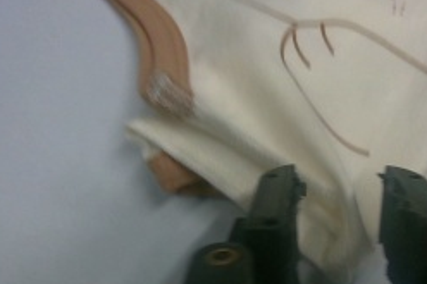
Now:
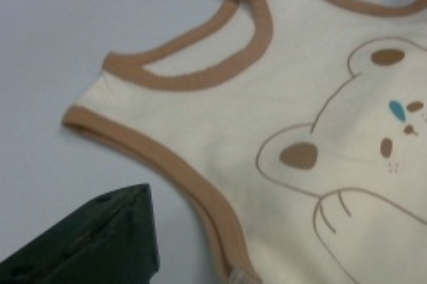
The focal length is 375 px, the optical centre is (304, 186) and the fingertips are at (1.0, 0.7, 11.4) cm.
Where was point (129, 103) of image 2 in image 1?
out of view
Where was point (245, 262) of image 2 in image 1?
[180, 77]
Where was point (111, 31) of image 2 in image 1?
out of view
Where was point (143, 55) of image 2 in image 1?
out of view
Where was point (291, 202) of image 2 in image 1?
[256, 23]
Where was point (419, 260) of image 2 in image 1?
[416, 115]
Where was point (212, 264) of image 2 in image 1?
[142, 87]
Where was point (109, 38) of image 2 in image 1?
out of view
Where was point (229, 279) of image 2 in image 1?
[149, 89]
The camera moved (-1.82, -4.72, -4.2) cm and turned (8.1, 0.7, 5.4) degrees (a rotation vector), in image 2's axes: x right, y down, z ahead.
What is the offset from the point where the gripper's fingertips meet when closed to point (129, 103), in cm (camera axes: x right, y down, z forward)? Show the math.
Same point in image 1: out of view, so can't triangulate
Depth ≈ 21.9 cm
Right of the camera = (x − centre x) × depth ÷ focal length = (129 − 304) × 21.9 ÷ 375 = -10.2 cm
Down from the camera = (y − centre y) × depth ÷ focal length = (103 − 186) × 21.9 ÷ 375 = -4.8 cm
Offset = (right, down, depth) − fingertips = (-10.2, -4.8, 21.9) − (1.0, 0.7, 11.4) = (-11.2, -5.5, 10.5) cm
Between the fingers? no
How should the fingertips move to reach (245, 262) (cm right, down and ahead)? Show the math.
Same point in image 1: (180, 77)
Lens distortion: small
Corrected for the turn = (180, 77) rotated by (-8.1, -0.7, -5.4) degrees = (171, 144)
Disparity in y = 144 − 262 = -118 px
Pixels from centre = 144 − 186 = -42 px
Depth = (focal length × move down − pixels from centre × move ahead) ÷ disparity = (375 × (-4.72) − (-42) × (-4.2)) ÷ (-118) = (-1770 − 176.4) ÷ (-118) = -1946.4 ÷ (-118) = 16.5 cm
Right of the camera = (x − centre x) × depth ÷ focal length = (245 − 304) × 16.5 ÷ 375 = -2.6 cm
Down from the camera = (y − centre y) × depth ÷ focal length = (262 − 186) × 16.5 ÷ 375 = 3.3 cm
Offset = (right, down, depth) − fingertips = (-2.6, 3.3, 16.5) − (1.0, 0.7, 11.4) = (-3.6, 2.6, 5.1) cm
Between the fingers? no
